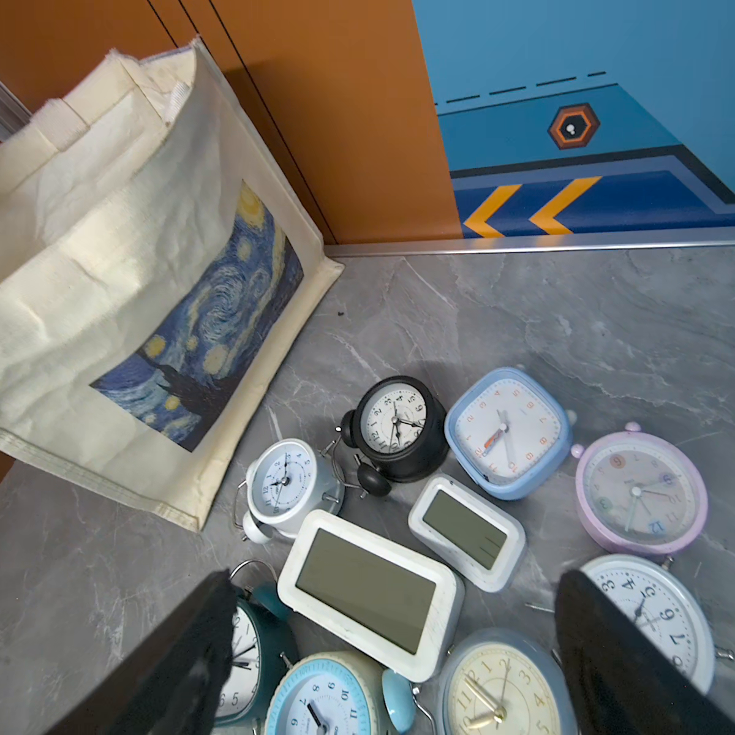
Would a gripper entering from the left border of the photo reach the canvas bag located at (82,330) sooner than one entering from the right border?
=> Yes
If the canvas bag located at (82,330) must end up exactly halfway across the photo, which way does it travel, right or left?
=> Right
